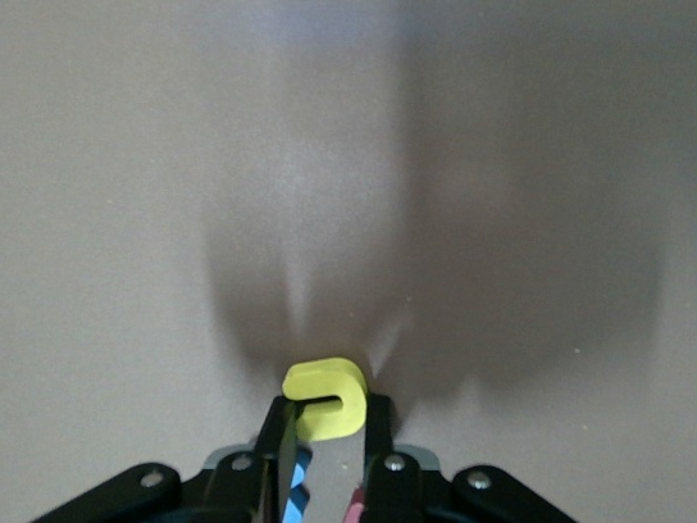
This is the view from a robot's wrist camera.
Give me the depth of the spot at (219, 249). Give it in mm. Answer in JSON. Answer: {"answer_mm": 160}
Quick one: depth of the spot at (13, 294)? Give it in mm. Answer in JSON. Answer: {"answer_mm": 176}
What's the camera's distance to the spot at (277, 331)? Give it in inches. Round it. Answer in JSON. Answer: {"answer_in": 6}
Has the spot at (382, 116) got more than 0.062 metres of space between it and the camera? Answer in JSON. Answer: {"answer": true}
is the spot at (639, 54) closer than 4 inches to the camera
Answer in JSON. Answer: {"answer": false}
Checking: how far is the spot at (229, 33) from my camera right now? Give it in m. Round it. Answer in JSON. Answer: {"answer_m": 0.14}
